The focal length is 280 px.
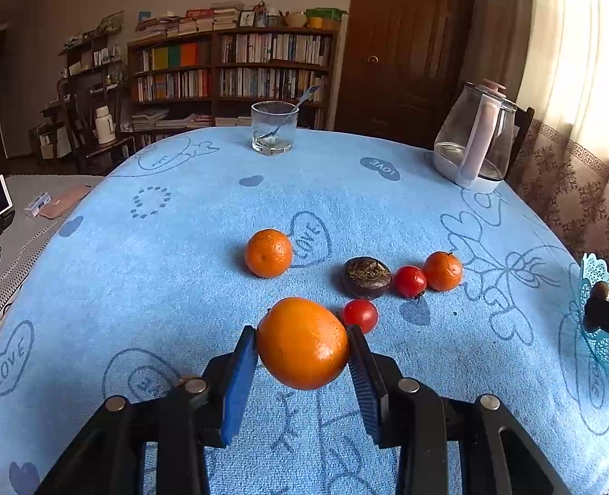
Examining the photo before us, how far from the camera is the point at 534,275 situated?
0.273 meters

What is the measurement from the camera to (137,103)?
5.919ft

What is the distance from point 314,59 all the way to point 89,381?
75.75 inches

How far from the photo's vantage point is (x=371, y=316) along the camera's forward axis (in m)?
0.190

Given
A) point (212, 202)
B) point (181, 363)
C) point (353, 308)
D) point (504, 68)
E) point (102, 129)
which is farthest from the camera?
point (102, 129)

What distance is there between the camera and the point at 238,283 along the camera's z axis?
8.79 inches

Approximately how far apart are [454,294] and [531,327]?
0.105 metres

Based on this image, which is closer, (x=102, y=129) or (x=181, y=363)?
(x=181, y=363)

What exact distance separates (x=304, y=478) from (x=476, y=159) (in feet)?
1.460

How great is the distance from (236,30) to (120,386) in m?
2.018

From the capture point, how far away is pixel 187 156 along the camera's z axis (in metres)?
0.392

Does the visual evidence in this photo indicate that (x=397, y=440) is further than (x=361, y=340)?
No

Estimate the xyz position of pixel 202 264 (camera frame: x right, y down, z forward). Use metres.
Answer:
(-0.090, 0.014, 0.233)

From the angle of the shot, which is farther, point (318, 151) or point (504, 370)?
point (318, 151)

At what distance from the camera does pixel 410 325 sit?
21.0 centimetres

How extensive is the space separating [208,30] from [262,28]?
375 mm

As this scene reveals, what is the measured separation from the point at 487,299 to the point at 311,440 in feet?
0.711

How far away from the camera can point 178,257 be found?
234 mm

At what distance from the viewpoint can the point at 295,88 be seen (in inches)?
65.45

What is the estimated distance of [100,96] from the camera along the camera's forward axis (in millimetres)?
1429

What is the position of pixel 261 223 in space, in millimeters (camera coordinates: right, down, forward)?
(-45, -25, 284)

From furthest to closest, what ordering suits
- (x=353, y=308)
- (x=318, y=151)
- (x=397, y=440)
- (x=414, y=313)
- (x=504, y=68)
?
(x=504, y=68), (x=318, y=151), (x=414, y=313), (x=353, y=308), (x=397, y=440)

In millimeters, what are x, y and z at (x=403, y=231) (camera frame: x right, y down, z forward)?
(113, -19, 303)
